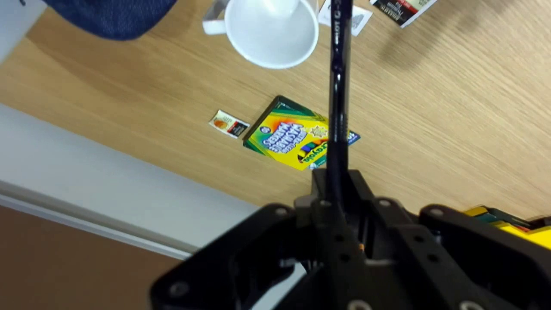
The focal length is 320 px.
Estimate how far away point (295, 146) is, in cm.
60.8
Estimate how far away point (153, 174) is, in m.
0.805
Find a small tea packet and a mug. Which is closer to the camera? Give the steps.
Small tea packet: at (232, 126), depth ≈ 61.5 cm
Mug: at (270, 27), depth ≈ 36.9 cm
Compare the depths: 36.9 < 61.5
Closer: mug
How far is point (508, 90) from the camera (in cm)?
43.7
